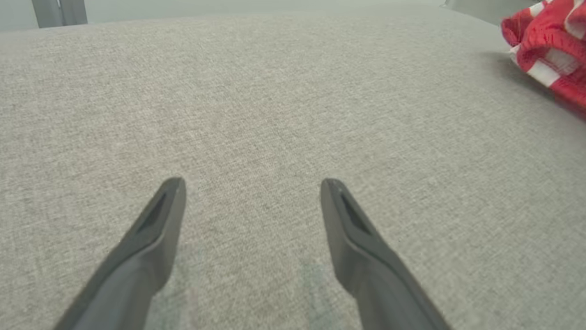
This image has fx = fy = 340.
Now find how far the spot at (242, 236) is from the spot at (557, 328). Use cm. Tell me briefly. The distance from the spot at (557, 328) to the spot at (242, 236) is 12.6 cm.
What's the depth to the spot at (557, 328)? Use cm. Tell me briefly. The range from the camera to the spot at (557, 328) is 14.0 cm.
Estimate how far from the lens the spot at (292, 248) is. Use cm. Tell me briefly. The range from the camera to the spot at (292, 248) is 13.0 cm.
